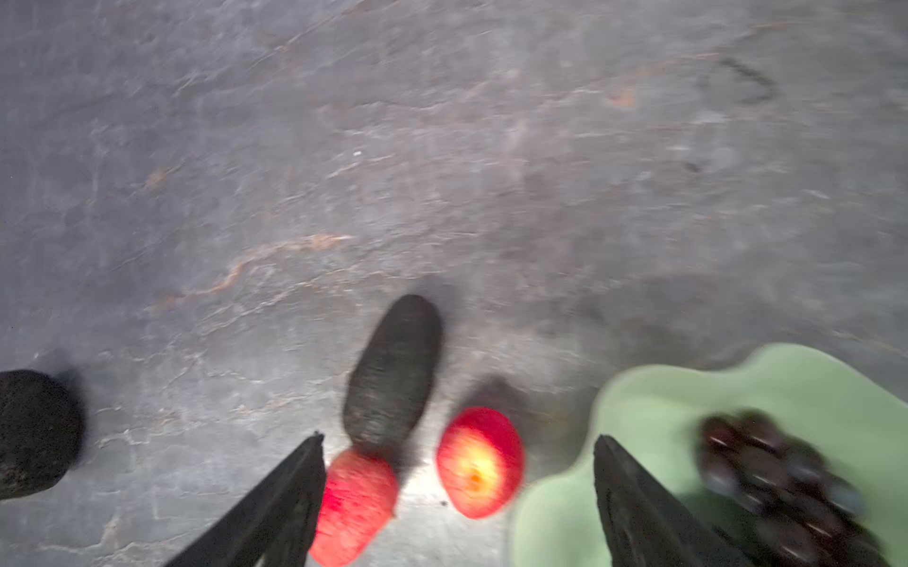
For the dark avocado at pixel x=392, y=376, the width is 1.7 inches.
